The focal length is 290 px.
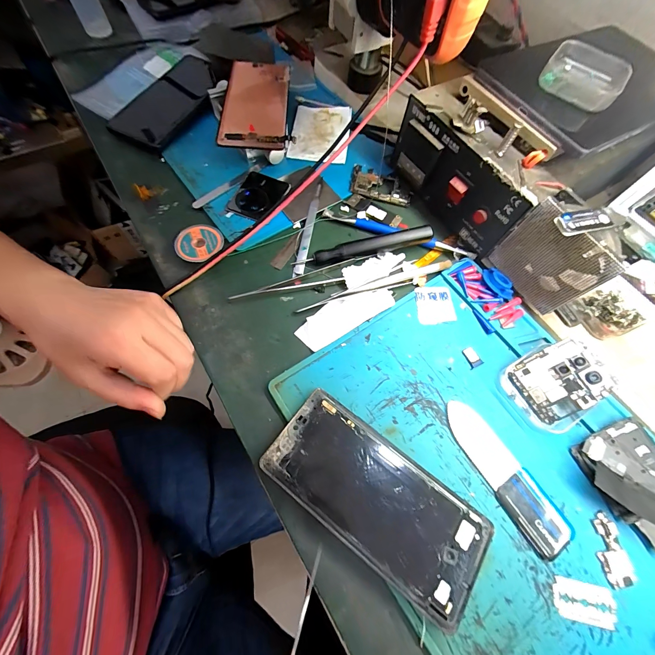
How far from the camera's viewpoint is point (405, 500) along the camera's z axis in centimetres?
21.3

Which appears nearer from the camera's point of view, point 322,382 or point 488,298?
point 322,382

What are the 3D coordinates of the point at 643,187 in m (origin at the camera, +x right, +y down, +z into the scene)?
(0.352, -0.157, 0.325)

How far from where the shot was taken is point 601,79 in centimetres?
25.8

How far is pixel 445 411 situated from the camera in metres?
0.248

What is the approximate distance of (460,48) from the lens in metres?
0.218

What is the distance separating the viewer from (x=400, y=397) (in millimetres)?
250

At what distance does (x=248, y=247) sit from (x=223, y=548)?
1.367 feet

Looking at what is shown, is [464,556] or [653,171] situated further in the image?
[653,171]

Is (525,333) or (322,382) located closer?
(322,382)

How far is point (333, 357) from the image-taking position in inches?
10.24

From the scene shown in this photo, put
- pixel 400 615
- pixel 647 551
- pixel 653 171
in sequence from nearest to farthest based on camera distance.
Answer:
pixel 400 615 < pixel 647 551 < pixel 653 171

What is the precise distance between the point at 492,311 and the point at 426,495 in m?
0.177

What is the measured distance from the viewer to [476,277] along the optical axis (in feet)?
0.982

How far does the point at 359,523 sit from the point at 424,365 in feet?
0.443

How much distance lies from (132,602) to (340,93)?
2.091ft

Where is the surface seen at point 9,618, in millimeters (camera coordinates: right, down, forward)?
(-228, 208, 208)

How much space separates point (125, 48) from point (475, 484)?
676 millimetres

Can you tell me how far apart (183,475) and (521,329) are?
0.444 m

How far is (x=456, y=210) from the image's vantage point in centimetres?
30.4

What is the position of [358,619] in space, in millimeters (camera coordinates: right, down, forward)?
(20, 192, 191)

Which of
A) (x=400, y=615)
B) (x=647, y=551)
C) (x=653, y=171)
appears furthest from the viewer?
(x=653, y=171)

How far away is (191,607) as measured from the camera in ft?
1.192
